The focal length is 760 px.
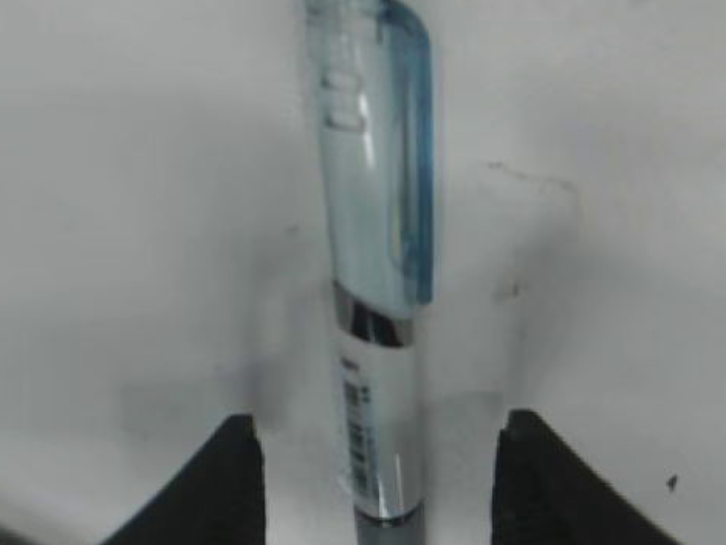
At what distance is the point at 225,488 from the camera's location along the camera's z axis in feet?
0.306

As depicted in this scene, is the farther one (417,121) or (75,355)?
(75,355)

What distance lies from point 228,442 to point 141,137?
0.146ft

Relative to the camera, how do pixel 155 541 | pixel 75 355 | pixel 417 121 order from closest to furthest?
pixel 155 541 < pixel 417 121 < pixel 75 355

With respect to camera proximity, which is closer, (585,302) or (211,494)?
(211,494)

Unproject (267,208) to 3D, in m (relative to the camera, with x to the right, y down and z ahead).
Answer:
(-0.014, -0.009, 0.112)

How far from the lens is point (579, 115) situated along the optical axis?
106mm

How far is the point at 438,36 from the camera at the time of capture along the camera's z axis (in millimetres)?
102

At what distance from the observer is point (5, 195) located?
0.369ft

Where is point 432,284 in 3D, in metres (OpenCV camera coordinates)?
(0.011, 0.002, 0.115)

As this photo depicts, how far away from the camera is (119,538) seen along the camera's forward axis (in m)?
0.083

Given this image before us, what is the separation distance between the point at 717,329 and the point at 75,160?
10.1 centimetres

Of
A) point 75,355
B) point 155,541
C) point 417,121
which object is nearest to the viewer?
point 155,541

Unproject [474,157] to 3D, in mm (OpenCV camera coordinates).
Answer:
(16, -17, 109)

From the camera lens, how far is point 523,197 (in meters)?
0.111

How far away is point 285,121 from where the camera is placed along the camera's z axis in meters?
0.107

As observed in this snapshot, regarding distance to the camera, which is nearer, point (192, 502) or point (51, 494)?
point (192, 502)

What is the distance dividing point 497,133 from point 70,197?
6.2 cm

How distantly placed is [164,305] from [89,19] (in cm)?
4.3

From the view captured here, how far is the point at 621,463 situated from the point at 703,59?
0.069 meters

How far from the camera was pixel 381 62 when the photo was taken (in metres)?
0.096

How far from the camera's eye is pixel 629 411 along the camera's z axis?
0.127 m

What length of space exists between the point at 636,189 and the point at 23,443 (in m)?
0.108
